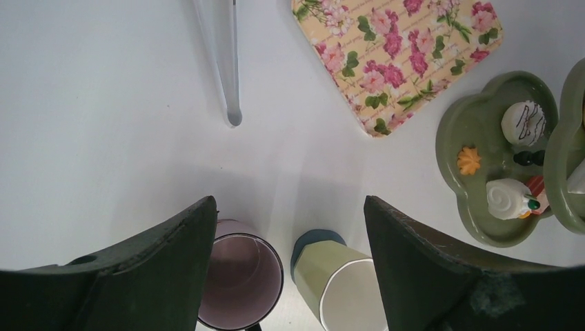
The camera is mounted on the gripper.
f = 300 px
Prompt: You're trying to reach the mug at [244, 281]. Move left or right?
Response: Left.

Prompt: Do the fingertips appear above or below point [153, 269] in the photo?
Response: Above.

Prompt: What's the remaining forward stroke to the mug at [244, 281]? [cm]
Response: Approximately 3.3 centimeters.

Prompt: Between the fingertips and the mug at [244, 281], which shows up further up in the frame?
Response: The fingertips.

